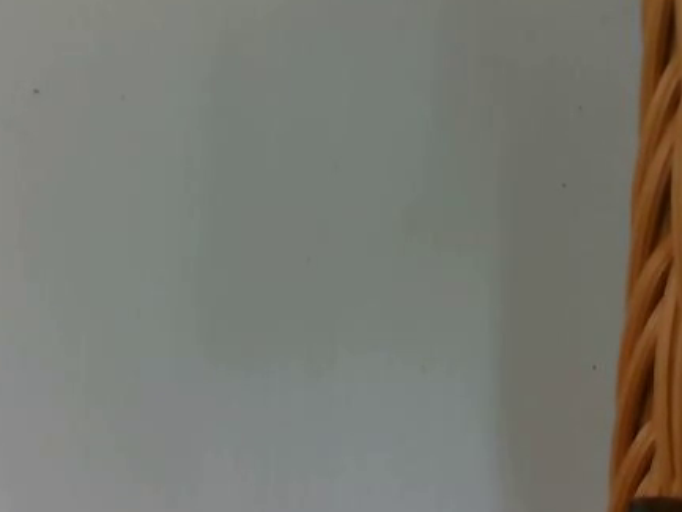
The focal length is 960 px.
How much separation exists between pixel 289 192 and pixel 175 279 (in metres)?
0.037

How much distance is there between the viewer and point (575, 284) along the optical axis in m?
0.286

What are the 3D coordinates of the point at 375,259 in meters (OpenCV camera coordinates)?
(0.009, 0.001, 0.260)

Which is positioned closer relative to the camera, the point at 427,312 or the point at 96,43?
the point at 96,43

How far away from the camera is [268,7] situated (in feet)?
0.805

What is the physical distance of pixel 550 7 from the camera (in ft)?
0.912

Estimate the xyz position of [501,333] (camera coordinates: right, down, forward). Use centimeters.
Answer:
(4.6, 2.2, 27.6)

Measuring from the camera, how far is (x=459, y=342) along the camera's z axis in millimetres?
271

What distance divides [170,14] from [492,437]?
14.5 cm

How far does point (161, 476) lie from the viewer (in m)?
0.239

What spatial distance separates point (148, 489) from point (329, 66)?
0.382 feet

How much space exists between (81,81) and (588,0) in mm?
146

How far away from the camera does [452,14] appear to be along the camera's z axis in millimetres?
266

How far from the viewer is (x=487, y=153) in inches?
10.71

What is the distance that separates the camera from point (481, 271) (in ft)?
0.896

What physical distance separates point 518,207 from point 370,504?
9.4cm

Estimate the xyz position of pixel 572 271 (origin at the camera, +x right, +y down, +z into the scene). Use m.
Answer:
(0.068, 0.005, 0.285)

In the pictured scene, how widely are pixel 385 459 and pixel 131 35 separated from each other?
128 mm

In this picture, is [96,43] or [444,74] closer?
[96,43]

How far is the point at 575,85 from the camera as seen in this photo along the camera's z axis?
282mm
